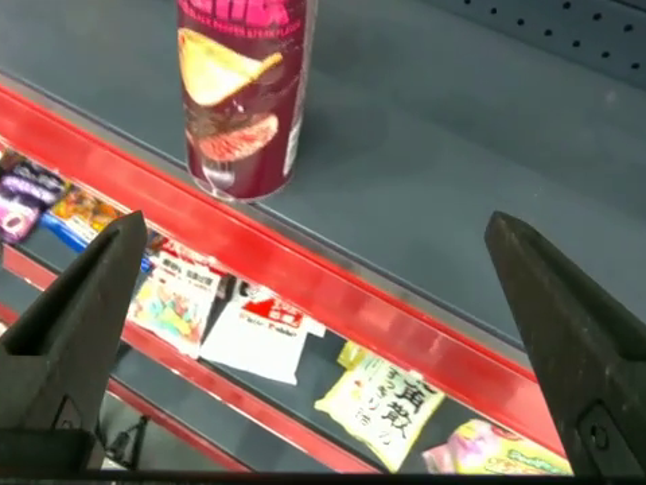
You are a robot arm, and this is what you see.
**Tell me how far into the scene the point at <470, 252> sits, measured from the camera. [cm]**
26.8 centimeters.

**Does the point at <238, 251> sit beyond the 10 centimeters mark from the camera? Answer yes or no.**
Yes.

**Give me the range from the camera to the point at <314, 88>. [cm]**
32.5 centimeters.

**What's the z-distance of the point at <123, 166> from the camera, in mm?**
257 millimeters.

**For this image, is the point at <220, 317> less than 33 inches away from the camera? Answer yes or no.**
Yes.

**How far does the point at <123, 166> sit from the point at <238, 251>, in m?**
0.088 meters.

